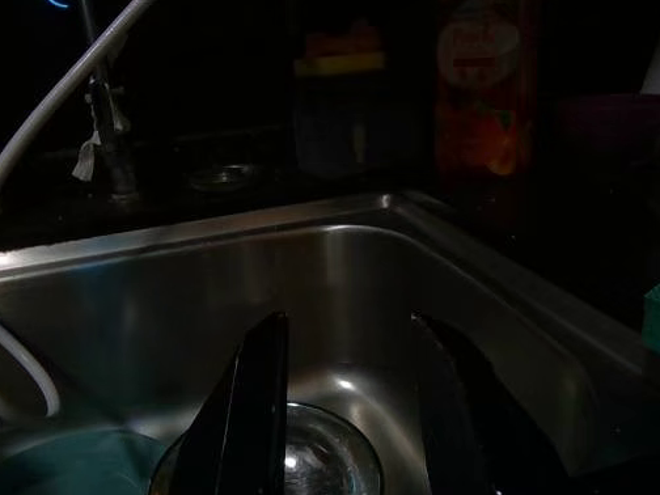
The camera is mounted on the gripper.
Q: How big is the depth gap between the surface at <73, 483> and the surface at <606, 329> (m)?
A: 0.179
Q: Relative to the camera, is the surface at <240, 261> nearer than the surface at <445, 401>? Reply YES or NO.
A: NO.
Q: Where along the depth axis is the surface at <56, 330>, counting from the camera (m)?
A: 0.480
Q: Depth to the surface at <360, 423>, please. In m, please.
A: 0.508
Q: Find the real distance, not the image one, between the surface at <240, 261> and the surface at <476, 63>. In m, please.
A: 0.283
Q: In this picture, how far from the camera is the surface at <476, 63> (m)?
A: 0.486
